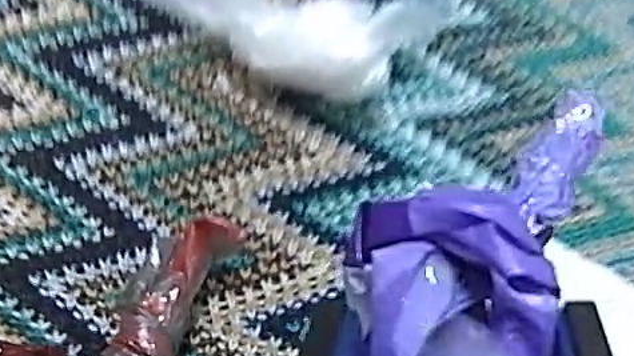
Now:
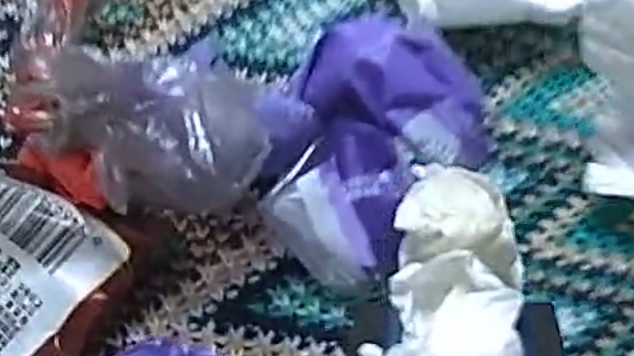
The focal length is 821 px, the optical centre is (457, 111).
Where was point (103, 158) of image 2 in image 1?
out of view
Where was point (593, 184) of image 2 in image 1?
out of view
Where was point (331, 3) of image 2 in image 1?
hidden
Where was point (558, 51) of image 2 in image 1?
out of view
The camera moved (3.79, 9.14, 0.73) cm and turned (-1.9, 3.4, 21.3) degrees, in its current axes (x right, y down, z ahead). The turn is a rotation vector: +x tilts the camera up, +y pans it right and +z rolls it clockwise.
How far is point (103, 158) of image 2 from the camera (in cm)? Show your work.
In image 1: out of view, so can't triangulate
Depth ≈ 16.3 cm
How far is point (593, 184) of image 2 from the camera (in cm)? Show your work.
In image 1: out of view, so can't triangulate
Depth ≈ 20.1 cm
